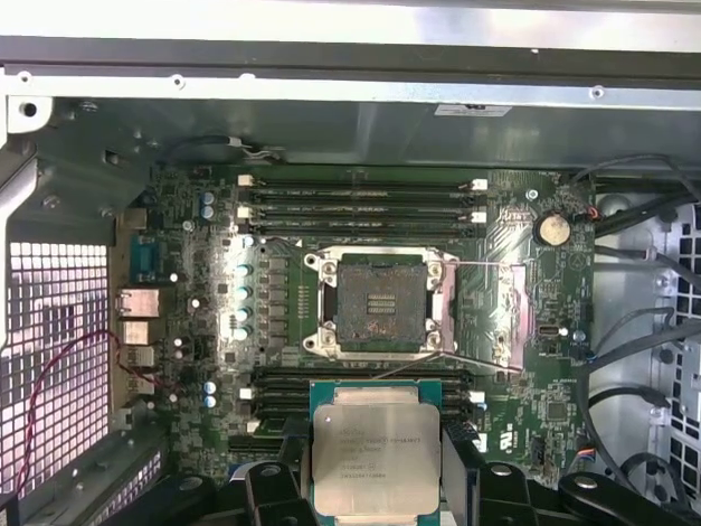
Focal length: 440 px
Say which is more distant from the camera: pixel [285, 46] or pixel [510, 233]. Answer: pixel [510, 233]
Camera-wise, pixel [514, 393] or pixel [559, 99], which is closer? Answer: pixel [559, 99]
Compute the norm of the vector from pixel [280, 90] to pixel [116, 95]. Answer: 5.4 centimetres
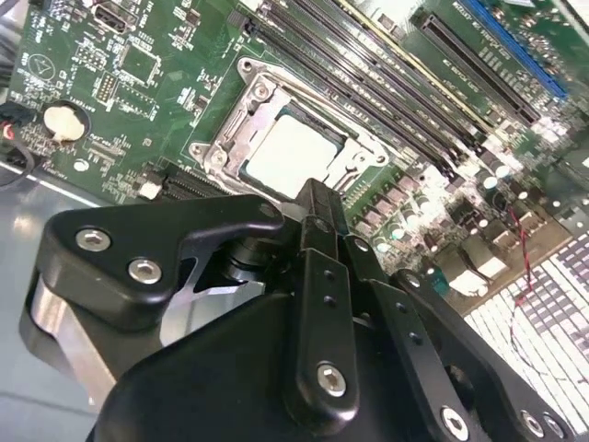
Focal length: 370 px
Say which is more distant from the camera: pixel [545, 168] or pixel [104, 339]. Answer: pixel [545, 168]
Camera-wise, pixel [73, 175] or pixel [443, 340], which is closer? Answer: pixel [443, 340]
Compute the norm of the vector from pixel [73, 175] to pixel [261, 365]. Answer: 20.7 centimetres
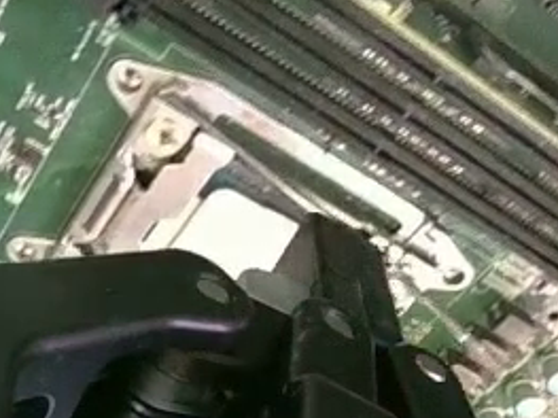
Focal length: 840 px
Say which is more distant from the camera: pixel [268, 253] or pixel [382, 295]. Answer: pixel [268, 253]
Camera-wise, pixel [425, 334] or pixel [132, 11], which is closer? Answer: pixel [132, 11]
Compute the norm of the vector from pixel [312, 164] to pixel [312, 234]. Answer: 5.1 centimetres
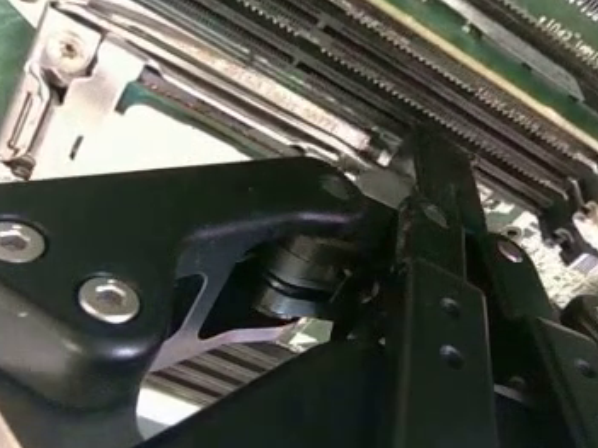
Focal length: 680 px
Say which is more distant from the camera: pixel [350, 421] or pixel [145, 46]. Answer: pixel [145, 46]
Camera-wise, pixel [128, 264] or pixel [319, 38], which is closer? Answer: pixel [128, 264]
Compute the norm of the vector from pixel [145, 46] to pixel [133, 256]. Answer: 7.9 centimetres
